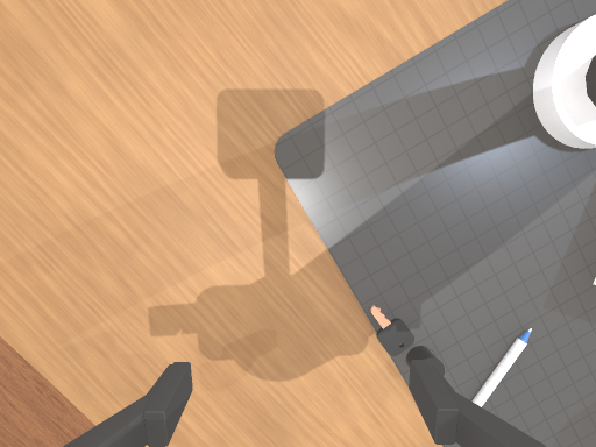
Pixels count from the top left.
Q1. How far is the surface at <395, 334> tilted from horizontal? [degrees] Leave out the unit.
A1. 0

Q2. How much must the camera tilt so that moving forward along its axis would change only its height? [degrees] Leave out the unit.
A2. 8

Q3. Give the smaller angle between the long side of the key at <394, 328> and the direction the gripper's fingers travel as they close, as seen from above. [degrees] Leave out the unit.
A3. 54

